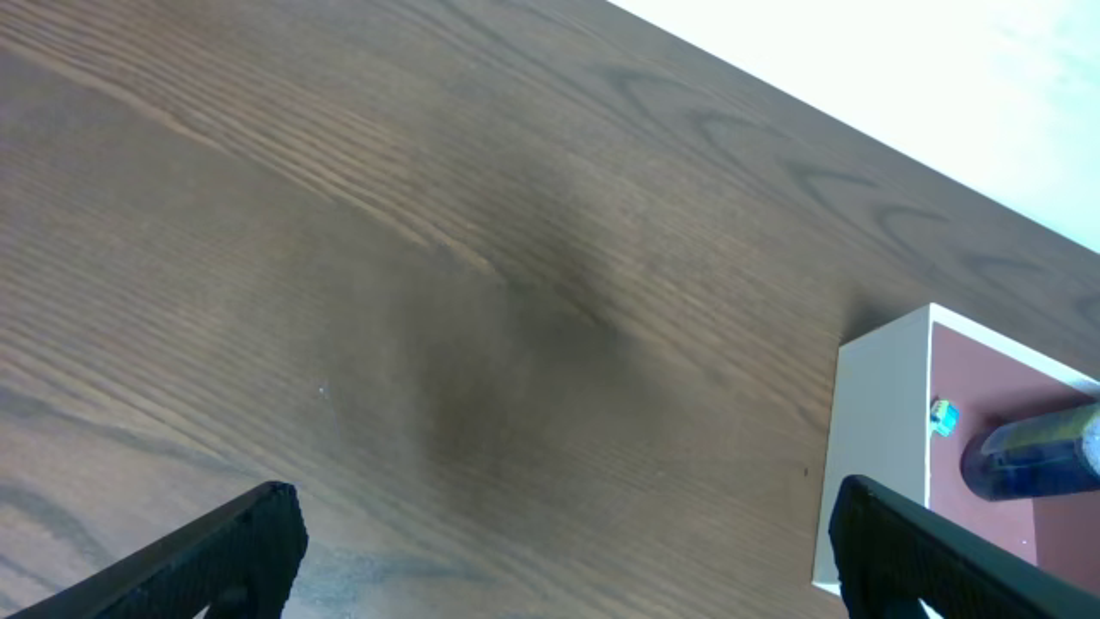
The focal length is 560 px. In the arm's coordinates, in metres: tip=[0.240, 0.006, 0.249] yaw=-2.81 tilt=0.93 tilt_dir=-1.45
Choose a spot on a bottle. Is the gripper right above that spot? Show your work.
Bottle: at (1033, 458)
Spot straight below the gripper: (427, 555)
Error right in the image ≈ 0.385 m
Error up in the image ≈ 0.063 m
Image right, in the arm's axes = (cos(yaw), sin(yaw)) = (cos(-2.81), sin(-2.81)) = (-0.946, -0.326)
Image up, in the arm's axes = (-sin(yaw), cos(yaw)) = (0.326, -0.946)
Move = error right × image right + error up × image up = 0.385 × (-0.946, -0.326) + 0.063 × (0.326, -0.946) = (-0.344, -0.185) m
Target = tip + move = (0.240, 0.006) + (-0.344, -0.185) = (-0.104, -0.179) m
Length of the move = √((-0.344)² + (-0.185)²) = 0.391 m
Lined up (within 0.02 m)? 0.391 ≥ 0.02, so no
